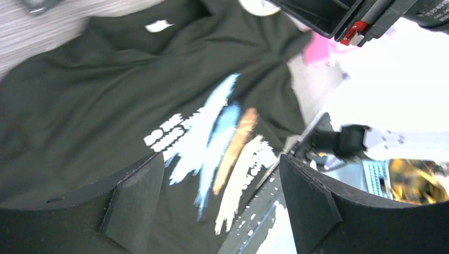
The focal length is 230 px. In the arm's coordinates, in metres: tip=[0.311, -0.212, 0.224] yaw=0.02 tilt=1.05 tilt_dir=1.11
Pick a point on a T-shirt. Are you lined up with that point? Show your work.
T-shirt: at (167, 83)
Where the gripper would land if it went straight down: (126, 141)
Gap right in the image: about 0.059 m
Gap up in the image: about 0.085 m
Image right, in the arm's axes = (cos(yaw), sin(yaw)) = (cos(0.02), sin(0.02)) = (1.000, 0.020)
Image up, in the arm's axes = (-sin(yaw), cos(yaw)) = (-0.020, 1.000)
Move = gap right * image right + gap up * image up = 0.059 * (1.000, 0.020) + 0.085 * (-0.020, 1.000) = (0.057, 0.086) m
Target = tip + move = (0.311, -0.212) + (0.057, 0.086) = (0.368, -0.126) m
Distance to move = sqrt(0.057^2 + 0.086^2) = 0.103 m
Lined up (within 0.02 m)? 0.103 >= 0.02, so no
